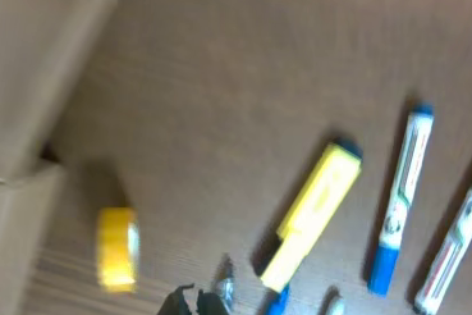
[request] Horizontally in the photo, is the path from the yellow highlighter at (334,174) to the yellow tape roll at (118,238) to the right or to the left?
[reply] left
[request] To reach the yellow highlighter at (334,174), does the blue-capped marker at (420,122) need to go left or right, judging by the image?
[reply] left
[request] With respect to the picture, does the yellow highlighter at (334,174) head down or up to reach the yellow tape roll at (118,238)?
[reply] down
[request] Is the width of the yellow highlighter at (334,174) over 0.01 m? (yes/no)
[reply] yes
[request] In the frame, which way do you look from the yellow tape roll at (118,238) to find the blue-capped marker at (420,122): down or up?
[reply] up
